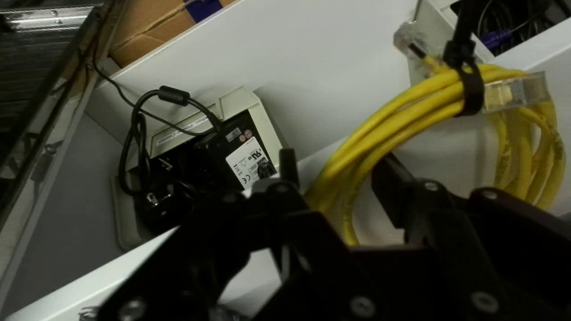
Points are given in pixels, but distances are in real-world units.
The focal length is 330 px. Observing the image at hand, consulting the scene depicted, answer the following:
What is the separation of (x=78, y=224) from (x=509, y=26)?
0.614 metres

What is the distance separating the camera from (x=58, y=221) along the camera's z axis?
13.33 inches

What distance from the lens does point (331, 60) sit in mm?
496

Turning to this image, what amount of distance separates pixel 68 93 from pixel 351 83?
0.388 m

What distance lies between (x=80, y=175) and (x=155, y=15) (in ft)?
0.901

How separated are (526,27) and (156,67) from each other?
517mm

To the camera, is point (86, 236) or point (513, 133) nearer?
point (513, 133)

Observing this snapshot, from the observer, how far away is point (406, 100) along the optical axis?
14.3cm

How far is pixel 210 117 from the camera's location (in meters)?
0.418

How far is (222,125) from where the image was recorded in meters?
0.416

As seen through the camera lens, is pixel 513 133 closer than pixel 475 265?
No

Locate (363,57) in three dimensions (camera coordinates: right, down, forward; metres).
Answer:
(0.119, -0.161, 0.505)

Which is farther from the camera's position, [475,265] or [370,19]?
[370,19]

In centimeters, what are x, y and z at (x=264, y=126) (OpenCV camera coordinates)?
(-2.8, -4.4, 41.3)

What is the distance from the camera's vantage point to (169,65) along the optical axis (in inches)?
17.50

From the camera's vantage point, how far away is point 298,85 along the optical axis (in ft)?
1.662

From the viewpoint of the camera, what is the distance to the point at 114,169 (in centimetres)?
46.1
